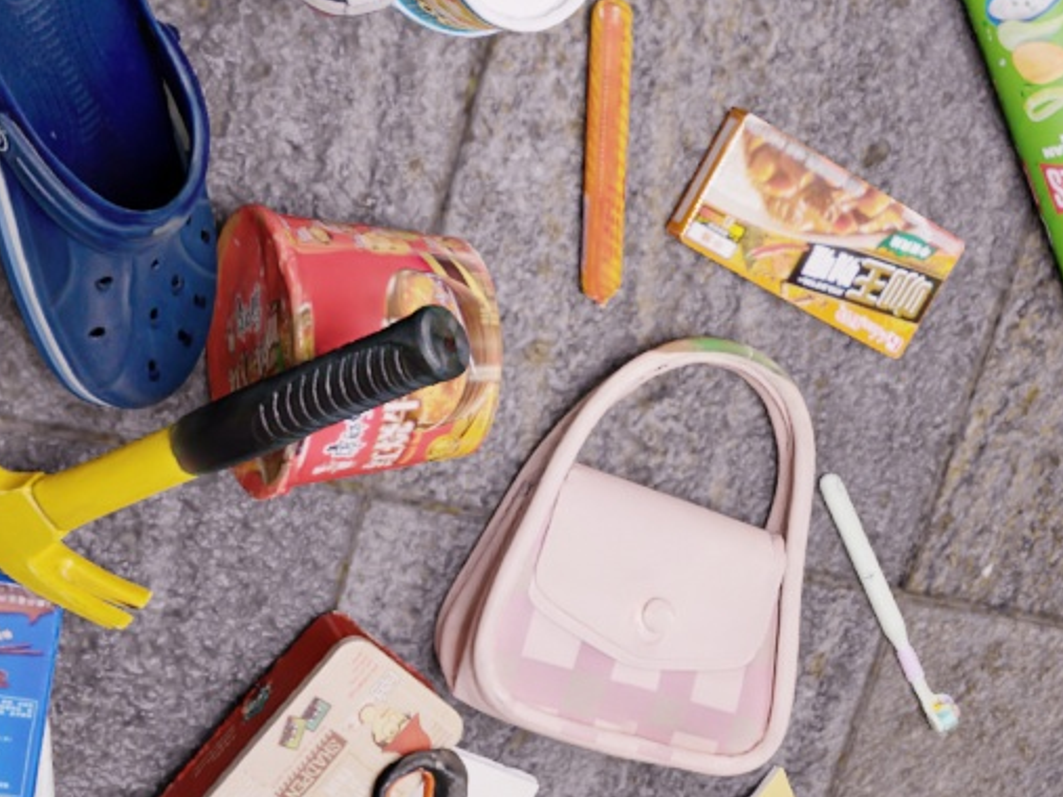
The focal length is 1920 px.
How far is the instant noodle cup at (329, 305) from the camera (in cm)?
92.2
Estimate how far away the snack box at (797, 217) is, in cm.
103.5
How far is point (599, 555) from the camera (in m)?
0.998
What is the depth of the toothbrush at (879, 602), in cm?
113.8
